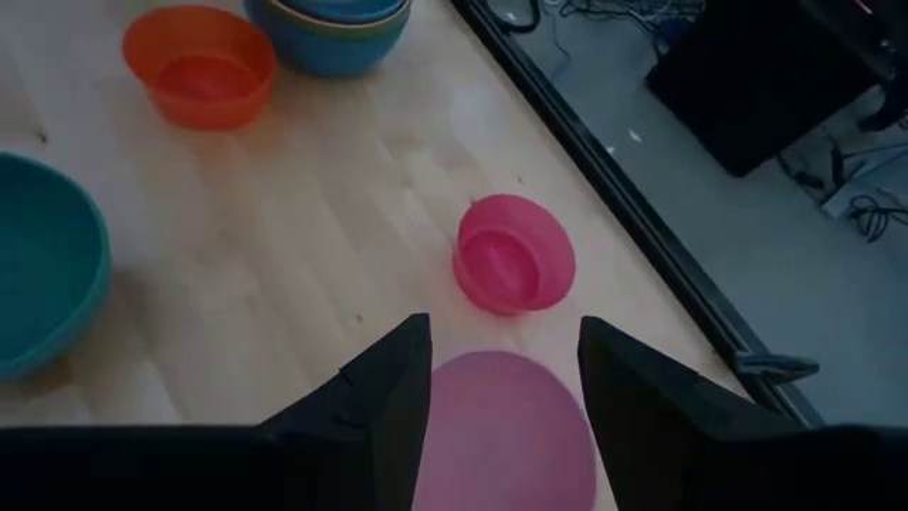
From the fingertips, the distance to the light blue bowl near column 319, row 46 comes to 0.420m.
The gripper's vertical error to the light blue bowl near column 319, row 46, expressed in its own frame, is 0.091m up.
